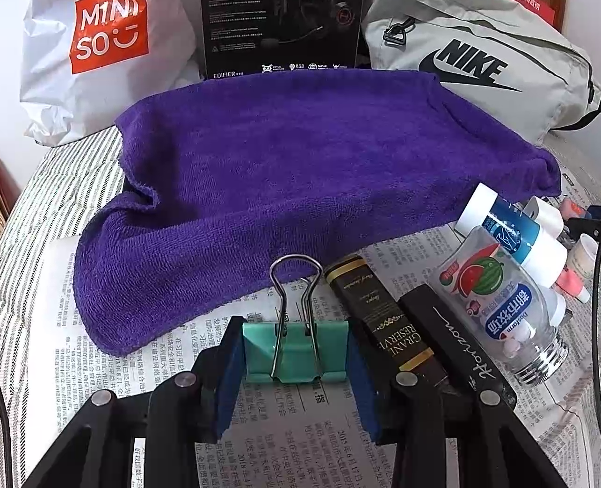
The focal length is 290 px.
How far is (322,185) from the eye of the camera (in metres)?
0.185

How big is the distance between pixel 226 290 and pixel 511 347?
137mm

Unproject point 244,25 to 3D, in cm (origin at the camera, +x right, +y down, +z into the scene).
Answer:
(-6.8, -27.5, 27.7)

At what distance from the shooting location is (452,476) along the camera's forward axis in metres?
0.076

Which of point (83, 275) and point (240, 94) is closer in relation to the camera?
point (83, 275)

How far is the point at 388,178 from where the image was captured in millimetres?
195

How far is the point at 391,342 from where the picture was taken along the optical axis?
11.3 cm

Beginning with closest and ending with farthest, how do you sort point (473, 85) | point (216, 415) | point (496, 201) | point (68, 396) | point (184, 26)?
1. point (216, 415)
2. point (68, 396)
3. point (496, 201)
4. point (184, 26)
5. point (473, 85)

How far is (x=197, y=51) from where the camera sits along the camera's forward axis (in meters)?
0.294

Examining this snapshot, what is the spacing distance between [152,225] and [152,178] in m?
0.045

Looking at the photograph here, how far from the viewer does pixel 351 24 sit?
0.305 m

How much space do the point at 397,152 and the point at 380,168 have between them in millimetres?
34

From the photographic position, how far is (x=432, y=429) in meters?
0.053

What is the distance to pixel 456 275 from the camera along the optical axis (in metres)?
0.121

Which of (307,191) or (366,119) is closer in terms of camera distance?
(307,191)

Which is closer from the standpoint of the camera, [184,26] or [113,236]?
[113,236]

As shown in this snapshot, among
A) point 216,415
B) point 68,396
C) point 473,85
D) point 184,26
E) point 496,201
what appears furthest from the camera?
point 473,85

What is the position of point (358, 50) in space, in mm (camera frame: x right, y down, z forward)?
(93, -304, 370)

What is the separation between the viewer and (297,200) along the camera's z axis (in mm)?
127

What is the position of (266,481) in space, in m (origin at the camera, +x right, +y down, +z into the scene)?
(-0.012, 0.089, 0.080)

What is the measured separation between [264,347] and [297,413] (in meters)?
0.031

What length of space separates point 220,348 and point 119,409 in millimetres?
41

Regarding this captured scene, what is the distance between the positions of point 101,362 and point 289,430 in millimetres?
93
